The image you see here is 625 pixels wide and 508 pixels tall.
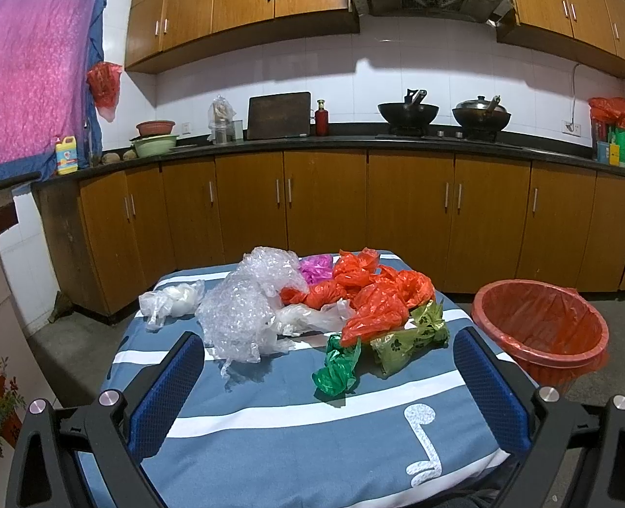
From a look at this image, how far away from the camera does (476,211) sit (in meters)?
1.178

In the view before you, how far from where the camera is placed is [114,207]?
1.219 metres

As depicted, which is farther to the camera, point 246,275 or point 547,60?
point 547,60

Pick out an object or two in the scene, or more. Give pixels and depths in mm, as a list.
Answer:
- striped table (281, 426): 274 mm

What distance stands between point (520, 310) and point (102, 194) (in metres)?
1.606

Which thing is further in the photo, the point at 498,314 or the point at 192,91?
the point at 192,91

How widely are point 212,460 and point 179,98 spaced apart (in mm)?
2374

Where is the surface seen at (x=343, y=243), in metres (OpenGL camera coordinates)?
(0.143, 0.048, -1.394)

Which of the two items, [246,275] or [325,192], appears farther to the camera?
[325,192]

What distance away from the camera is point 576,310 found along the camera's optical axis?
42.6 cm

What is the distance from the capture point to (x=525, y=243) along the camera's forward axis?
116.0cm

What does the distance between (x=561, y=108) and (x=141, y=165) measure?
2.555 meters

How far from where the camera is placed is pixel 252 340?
34.1cm

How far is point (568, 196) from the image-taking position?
3.317 feet

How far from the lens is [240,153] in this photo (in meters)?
1.361

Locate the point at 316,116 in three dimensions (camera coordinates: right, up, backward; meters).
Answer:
(0.019, 0.819, -1.664)

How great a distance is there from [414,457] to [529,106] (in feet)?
6.594

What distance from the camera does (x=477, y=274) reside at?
4.210 ft
